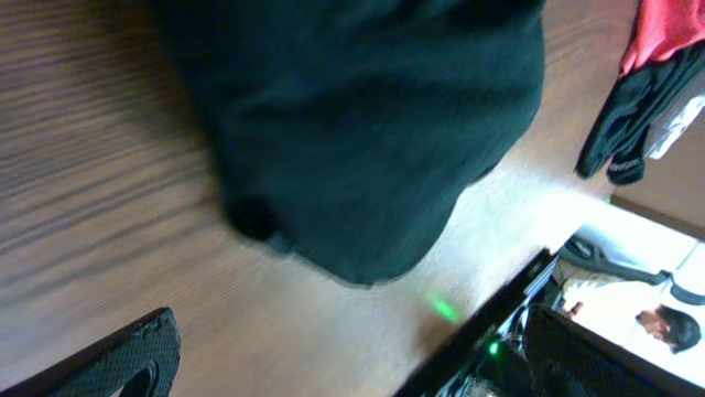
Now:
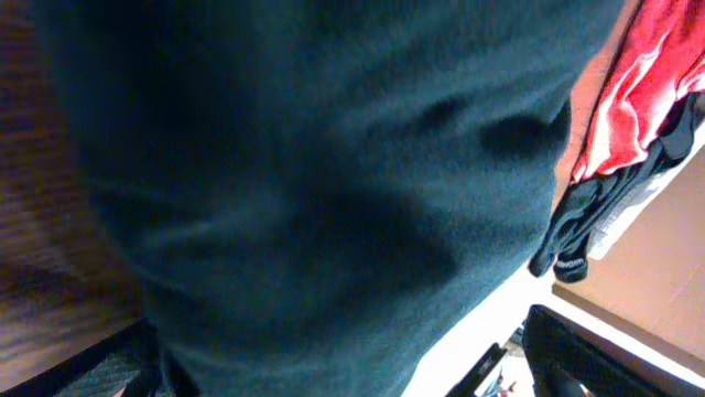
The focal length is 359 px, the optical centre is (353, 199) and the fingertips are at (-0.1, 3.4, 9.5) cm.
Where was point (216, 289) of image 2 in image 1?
[272, 135]
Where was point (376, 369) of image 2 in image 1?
[397, 204]
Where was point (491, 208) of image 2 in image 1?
[476, 75]
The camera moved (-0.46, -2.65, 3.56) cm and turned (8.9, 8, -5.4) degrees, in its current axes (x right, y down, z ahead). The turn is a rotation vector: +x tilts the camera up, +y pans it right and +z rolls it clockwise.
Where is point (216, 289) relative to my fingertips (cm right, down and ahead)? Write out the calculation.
Same point in image 1: (272, 135)
Lens distortion: small
Without the rotation = (272, 135) rotated by (-8.9, -8, 5.4) degrees = (223, 180)
Disparity in y = 180 - 289 = -109 px
Pixels from centre = 180 - 199 = -19 px
Depth = (focal length × move down - pixels from centre × move ahead) / disparity = (359 × (-2.65) - (-19) × 3.56) / (-109) = (-951.35 - (-67.64)) / (-109) = -883.71 / (-109) = 8.1 cm
Right of the camera = (x - centre x) × depth / focal length = (216 - 353) × 8.1 / 359 = -3.1 cm
Down from the camera = (y - centre y) × depth / focal length = (289 - 199) × 8.1 / 359 = 2.0 cm
From the fingertips = (right, down, depth) - fingertips = (-3.1, 2.0, 8.1) - (-0.1, 3.4, 9.5) = (-3.0, -1.4, -1.4) cm
Between the fingers? maybe
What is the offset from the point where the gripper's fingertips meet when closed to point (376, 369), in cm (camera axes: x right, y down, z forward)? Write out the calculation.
Same point in image 1: (397, 204)
Lens distortion: small
Without the rotation = (397, 204) rotated by (-8.9, -8, 5.4) degrees = (344, 262)
Disparity in y = 262 - 369 = -107 px
Pixels from centre = 262 - 199 = 63 px
Depth = (focal length × move down - pixels from centre × move ahead) / disparity = (359 × (-2.65) - 63 × 3.56) / (-107) = (-951.35 - 224.28) / (-107) = -1175.63 / (-107) = 11.0 cm
Right of the camera = (x - centre x) × depth / focal length = (376 - 353) × 11.0 / 359 = 0.7 cm
Down from the camera = (y - centre y) × depth / focal length = (369 - 199) × 11.0 / 359 = 5.2 cm
From the fingertips = (right, down, depth) - fingertips = (0.7, 5.2, 11.0) - (-0.1, 3.4, 9.5) = (0.8, 1.8, 1.5) cm
Between the fingers? no
